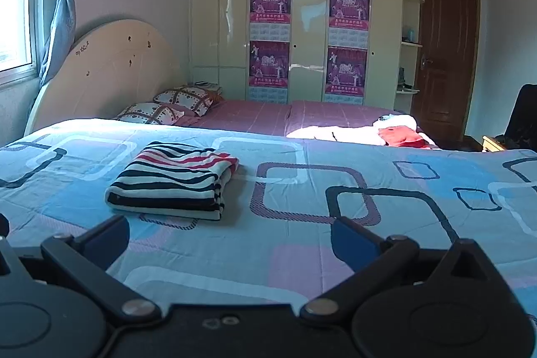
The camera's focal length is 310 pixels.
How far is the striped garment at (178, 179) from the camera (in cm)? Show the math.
Physical span ~ 20.5 cm
Edges: (121, 173), (225, 185)
Span in the image = sqrt((225 - 121)**2 + (185 - 173)**2) = 105 px
Distance from the camera = focal length * physical span / span in the image = 310 * 20.5 / 105 = 60.5 cm
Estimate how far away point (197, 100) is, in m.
2.228
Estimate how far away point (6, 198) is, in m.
0.544
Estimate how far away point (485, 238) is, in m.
0.430
